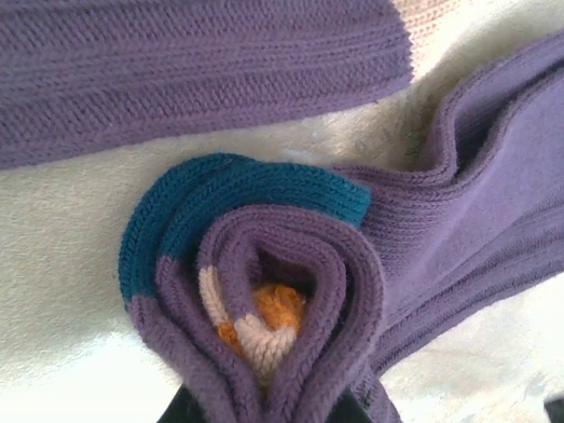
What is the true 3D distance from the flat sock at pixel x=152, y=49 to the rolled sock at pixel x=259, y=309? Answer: 4.9 cm
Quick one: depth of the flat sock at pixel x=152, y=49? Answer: 6.7 cm
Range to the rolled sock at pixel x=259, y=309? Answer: 7.8 cm
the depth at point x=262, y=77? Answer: 7.7 cm
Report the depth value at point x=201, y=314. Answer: 7.7 cm
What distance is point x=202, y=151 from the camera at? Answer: 9.0 cm
